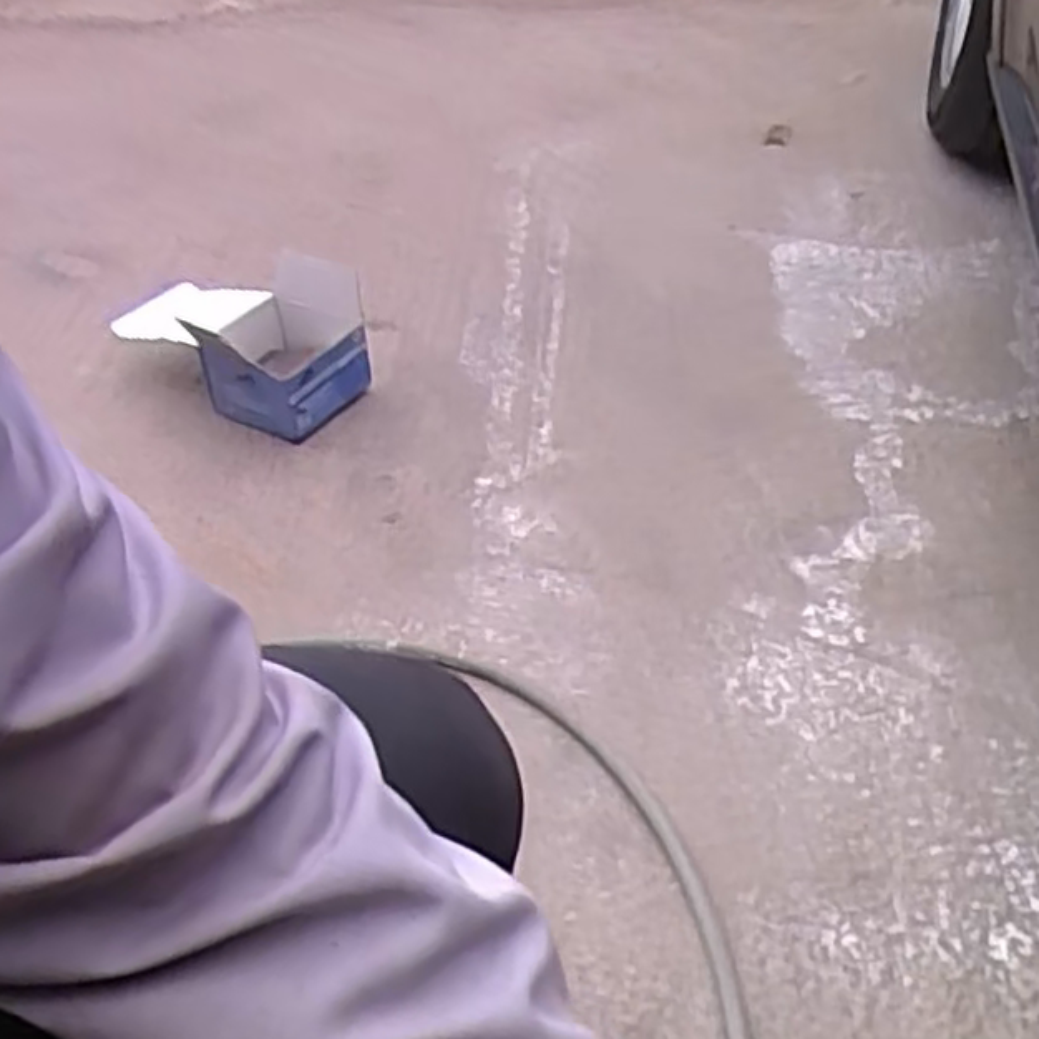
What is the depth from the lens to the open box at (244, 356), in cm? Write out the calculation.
Edges: (110, 328), (366, 329)
Real span across the view ≈ 29.3 cm
Apparent span = √((366 - 110)² + (329 - 328)²) = 256 px
Focal length ≈ 1110 px
Distance = focal length × real span / apparent span = 1110 × 29.3 / 256 = 127.0 cm
